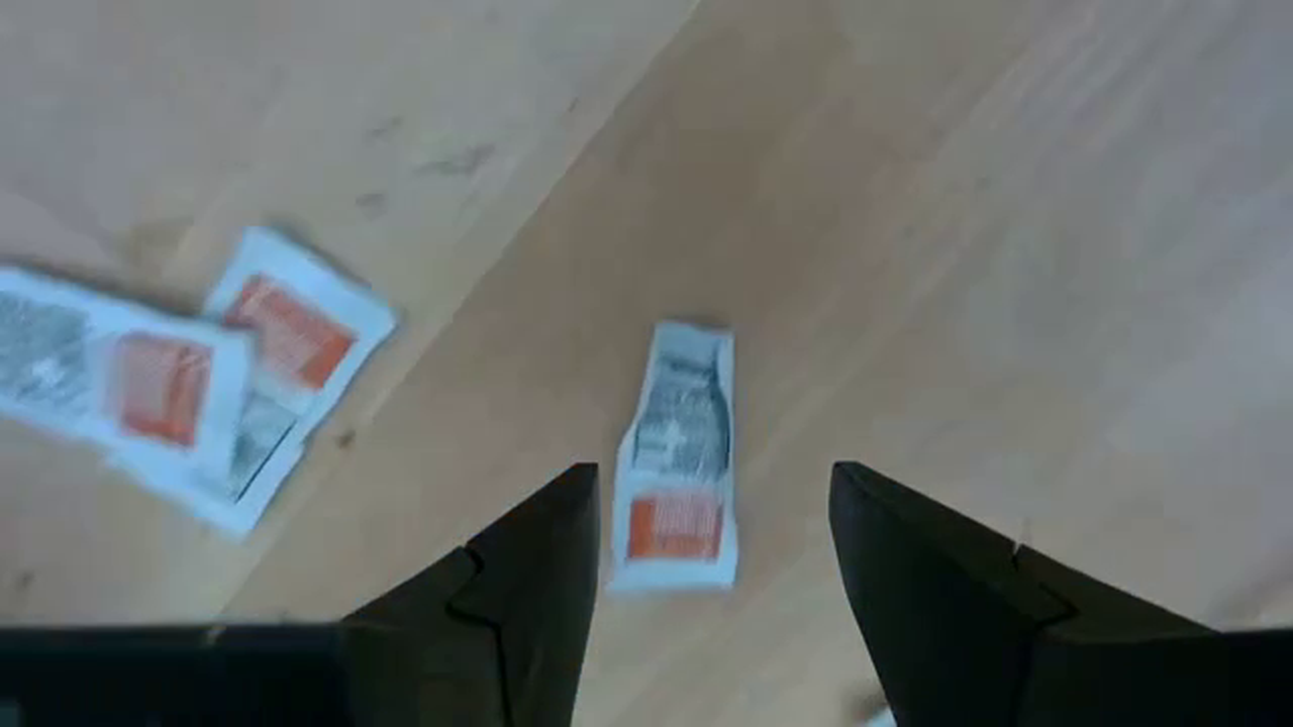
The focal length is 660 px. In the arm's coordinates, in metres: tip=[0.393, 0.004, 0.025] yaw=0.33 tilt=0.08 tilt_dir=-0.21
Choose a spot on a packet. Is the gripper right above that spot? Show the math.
Packet: at (675, 493)
Where the gripper would land: (694, 419)
Error right in the image ≈ -0.004 m
Error up in the image ≈ -0.018 m
Image right, in the arm's axes = (cos(yaw), sin(yaw)) = (cos(0.33), sin(0.33)) = (0.946, 0.324)
Image up, in the arm's axes = (-sin(yaw), cos(yaw)) = (-0.324, 0.946)
Move = error right × image right + error up × image up = -0.004 × (0.946, 0.324) + (-0.018) × (-0.324, 0.946) = (0.002, -0.018) m
New position = tip + move = (0.393, 0.004) + (0.002, -0.018) = (0.395, -0.014) m
Length of the move = √(0.002² + (-0.018)²) = 0.018 m
Lined up (within 0.02 m)? 0.018 < 0.02, so yes
